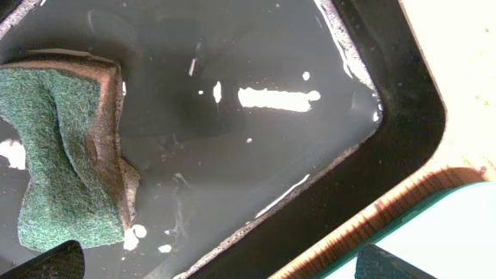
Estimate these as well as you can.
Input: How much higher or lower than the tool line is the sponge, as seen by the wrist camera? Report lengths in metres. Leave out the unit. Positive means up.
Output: 0.043
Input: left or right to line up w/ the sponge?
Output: left
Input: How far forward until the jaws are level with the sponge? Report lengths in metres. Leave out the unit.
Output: 0.052
